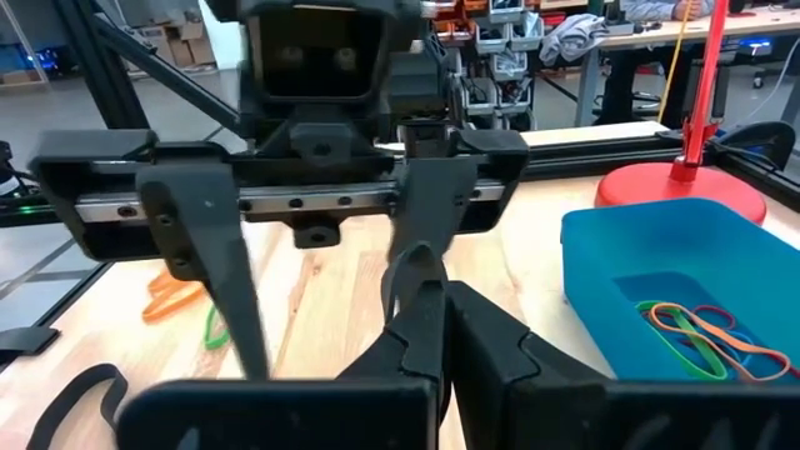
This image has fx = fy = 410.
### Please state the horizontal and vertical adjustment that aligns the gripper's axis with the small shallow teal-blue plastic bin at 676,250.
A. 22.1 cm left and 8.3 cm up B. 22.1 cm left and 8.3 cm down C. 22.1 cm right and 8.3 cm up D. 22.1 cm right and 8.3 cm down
D

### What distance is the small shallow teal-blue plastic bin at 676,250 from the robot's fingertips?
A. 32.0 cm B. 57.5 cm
A

